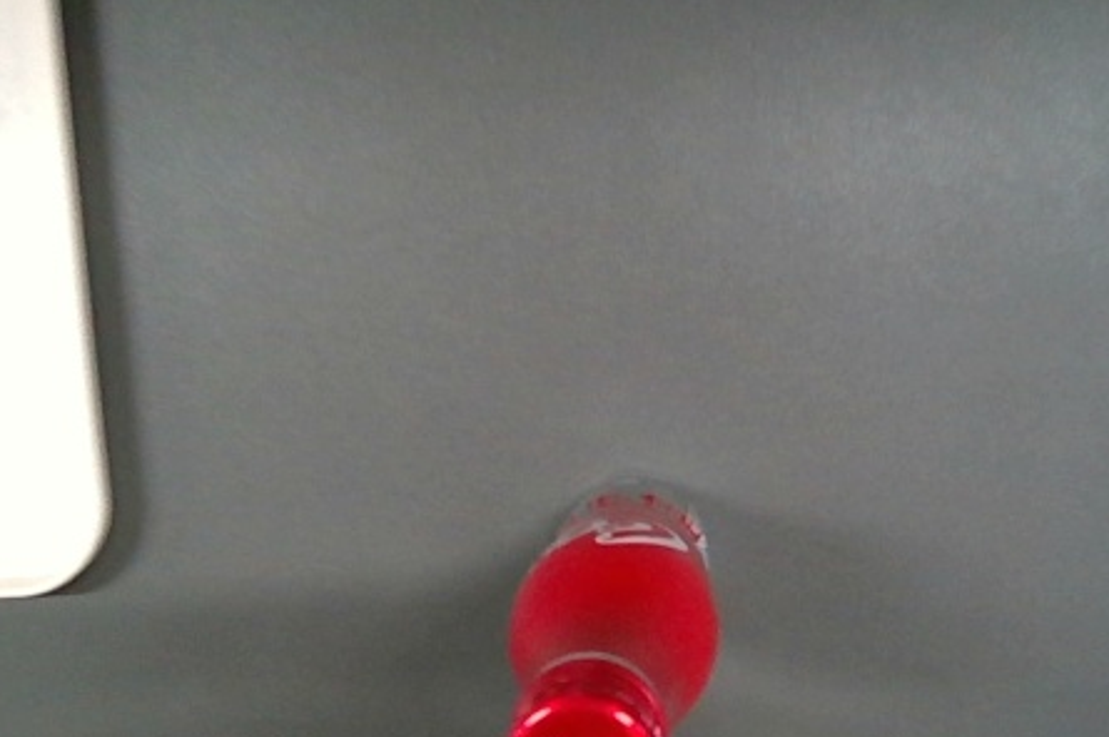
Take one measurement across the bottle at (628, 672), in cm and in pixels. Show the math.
Actual size ≈ 4.7 cm
Edges: (511, 617), (694, 703)
Apparent size = √((694 − 511)² + (703 − 617)²) = 202 px
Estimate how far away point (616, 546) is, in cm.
23.2
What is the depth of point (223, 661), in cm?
35.5
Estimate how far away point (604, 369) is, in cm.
34.0
